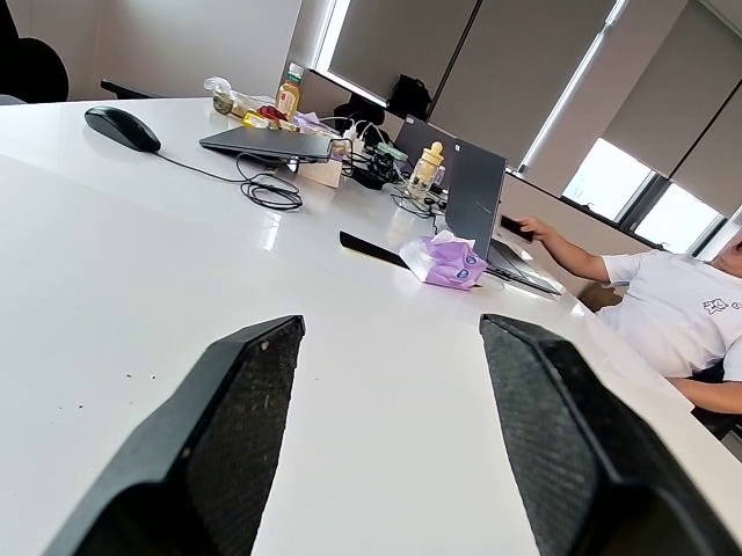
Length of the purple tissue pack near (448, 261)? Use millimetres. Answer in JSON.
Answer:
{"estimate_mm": 151}
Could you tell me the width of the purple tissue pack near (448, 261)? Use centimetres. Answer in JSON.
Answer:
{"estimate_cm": 9.4}
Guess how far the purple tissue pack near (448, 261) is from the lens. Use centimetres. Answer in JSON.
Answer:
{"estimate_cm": 58.0}
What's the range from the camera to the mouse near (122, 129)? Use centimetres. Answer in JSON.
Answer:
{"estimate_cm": 50.8}
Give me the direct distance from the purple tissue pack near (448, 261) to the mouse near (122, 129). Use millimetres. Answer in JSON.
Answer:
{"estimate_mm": 523}
